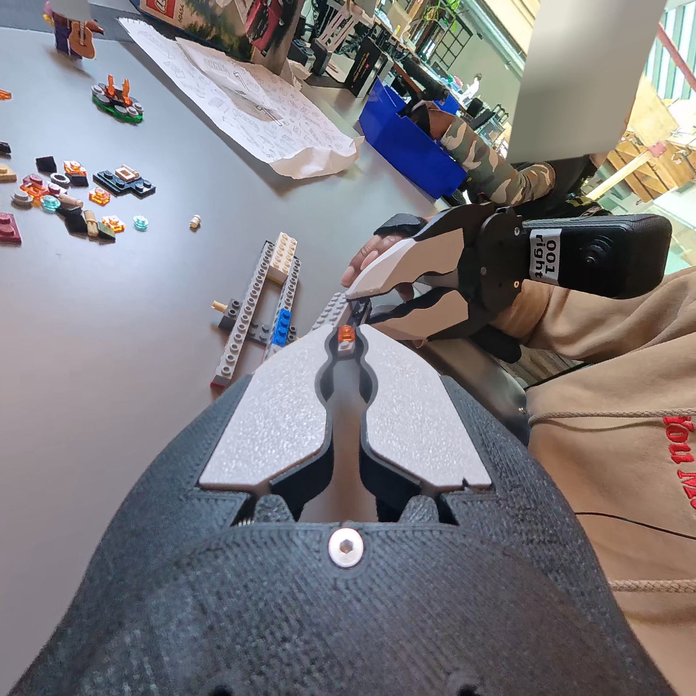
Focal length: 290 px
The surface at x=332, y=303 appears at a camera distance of nineteen centimetres.
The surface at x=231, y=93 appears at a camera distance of thirty-six centimetres.
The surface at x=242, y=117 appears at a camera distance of thirty-three centimetres.
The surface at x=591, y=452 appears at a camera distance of twenty-six centimetres.
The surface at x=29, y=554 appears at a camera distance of ten centimetres.
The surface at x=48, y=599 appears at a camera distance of ten centimetres.
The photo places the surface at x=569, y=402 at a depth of thirty-one centimetres.
